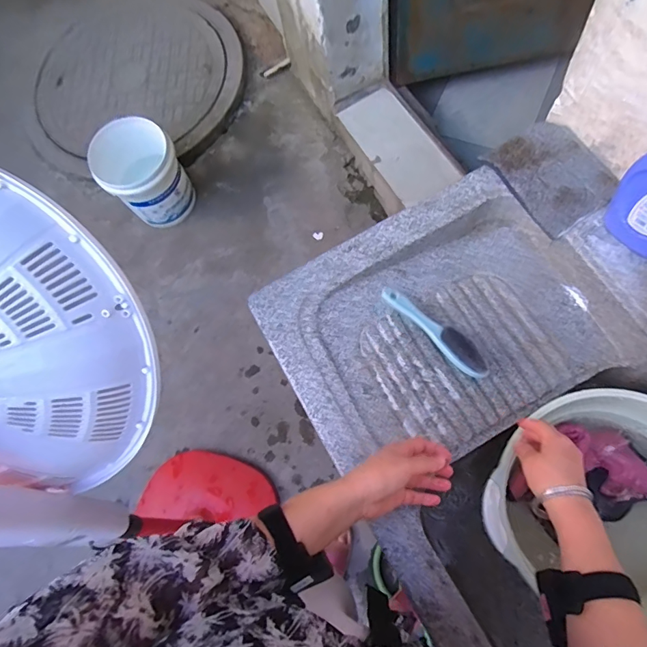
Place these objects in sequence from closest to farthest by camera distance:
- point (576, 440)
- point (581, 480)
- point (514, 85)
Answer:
point (581, 480) → point (576, 440) → point (514, 85)

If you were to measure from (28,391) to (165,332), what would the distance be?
1002 millimetres

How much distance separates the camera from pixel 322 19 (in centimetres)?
133.4

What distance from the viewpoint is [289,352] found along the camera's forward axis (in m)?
0.60

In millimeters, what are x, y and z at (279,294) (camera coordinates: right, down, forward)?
(-59, -37, 640)

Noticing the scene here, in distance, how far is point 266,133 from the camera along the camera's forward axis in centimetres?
177.8

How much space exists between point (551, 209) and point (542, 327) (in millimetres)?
165

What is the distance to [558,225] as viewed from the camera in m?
0.61

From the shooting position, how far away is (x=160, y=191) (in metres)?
1.53

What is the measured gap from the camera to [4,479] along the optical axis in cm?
60.9

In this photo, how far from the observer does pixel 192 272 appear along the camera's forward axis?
1609mm

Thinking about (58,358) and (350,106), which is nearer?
(58,358)

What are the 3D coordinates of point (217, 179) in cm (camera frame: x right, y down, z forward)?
(-38.5, -52.1, 174.6)

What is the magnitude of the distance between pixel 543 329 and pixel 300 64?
1413mm

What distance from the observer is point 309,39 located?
1.46m

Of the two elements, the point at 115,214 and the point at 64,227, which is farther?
the point at 115,214

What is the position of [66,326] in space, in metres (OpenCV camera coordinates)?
(-0.301, 0.007, 0.547)

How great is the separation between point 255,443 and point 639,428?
1047 millimetres

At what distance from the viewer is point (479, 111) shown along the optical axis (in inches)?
63.70

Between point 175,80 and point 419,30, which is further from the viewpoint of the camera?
point 175,80

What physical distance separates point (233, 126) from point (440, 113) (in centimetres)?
77.4

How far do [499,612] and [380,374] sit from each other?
39.4 cm

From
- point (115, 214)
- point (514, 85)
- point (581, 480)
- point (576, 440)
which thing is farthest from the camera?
point (115, 214)
